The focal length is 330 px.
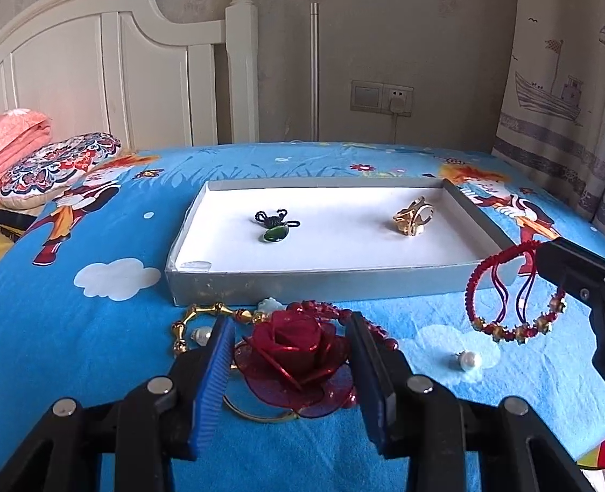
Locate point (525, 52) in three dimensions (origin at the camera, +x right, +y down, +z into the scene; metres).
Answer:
(0.486, -0.412, 0.504)

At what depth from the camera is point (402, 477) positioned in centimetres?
13.2

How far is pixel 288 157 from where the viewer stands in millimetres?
526

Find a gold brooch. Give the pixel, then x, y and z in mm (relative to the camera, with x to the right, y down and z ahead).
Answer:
[410,217], at (105, -28, 310)

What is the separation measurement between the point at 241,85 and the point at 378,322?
78.6 centimetres

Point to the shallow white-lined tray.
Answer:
(184, 264)

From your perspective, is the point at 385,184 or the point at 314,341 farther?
the point at 385,184

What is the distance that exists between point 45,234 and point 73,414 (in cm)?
37.6

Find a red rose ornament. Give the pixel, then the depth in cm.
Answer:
(295,361), 9.9 cm

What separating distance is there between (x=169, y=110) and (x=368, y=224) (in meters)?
0.815

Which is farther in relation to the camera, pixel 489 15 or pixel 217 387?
pixel 489 15

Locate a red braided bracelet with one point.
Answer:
(515,302)

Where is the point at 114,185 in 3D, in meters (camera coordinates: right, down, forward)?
(-0.273, -0.087, 0.424)

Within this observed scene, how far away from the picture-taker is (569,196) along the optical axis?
523 millimetres

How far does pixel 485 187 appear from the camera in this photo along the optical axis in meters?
0.455

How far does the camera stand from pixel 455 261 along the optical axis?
0.940 ft

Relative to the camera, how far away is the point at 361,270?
0.228m

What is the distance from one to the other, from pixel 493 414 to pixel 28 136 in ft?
4.394

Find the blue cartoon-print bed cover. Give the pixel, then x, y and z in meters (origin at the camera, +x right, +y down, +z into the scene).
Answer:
(346, 452), at (0.023, 0.106, 0.146)

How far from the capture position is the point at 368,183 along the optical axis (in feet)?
1.231

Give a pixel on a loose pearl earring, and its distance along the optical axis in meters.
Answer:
[470,361], 0.183 meters

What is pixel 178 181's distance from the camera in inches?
17.39

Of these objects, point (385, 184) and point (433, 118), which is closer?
point (385, 184)
